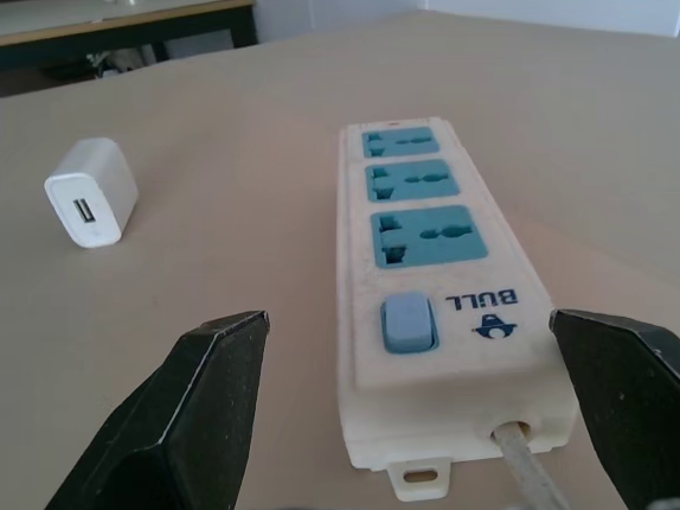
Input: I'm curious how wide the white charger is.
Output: 1.7 inches
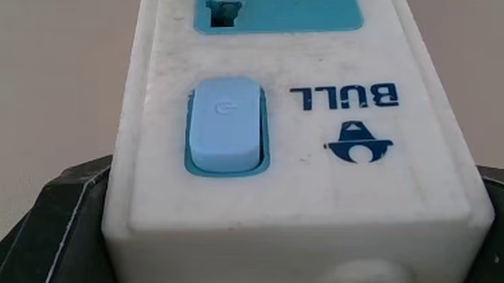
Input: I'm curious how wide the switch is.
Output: 0.4 inches
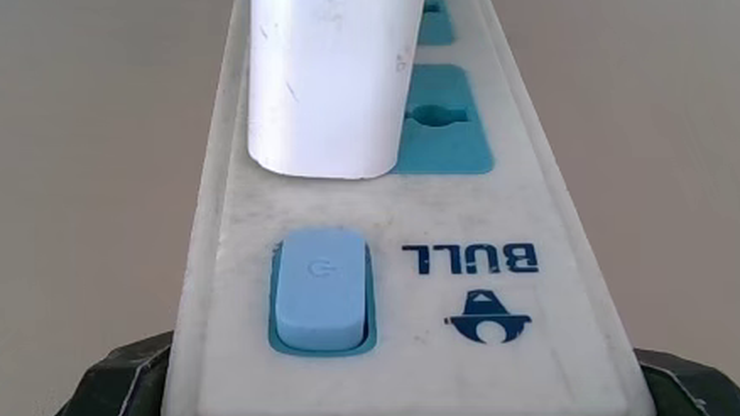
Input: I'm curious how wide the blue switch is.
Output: 0.5 inches
